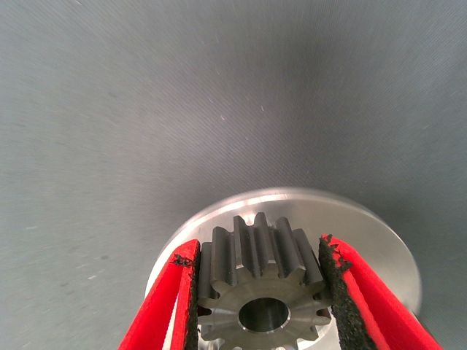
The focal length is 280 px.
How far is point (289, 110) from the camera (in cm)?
10.7
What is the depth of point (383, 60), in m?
0.103
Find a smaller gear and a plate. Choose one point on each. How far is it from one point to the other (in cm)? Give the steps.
Smaller gear: pixel (257, 288), depth ≈ 7.8 cm
Plate: pixel (364, 233), depth ≈ 12.4 cm
Gap across the image ≈ 5.1 cm
Depth gap = 12.4 - 7.8 = 4.6 cm
Straight-line distance = √(gap across the image² + depth gap²) = √(5.1² + 4.6²) = 6.9 cm
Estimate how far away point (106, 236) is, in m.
0.126
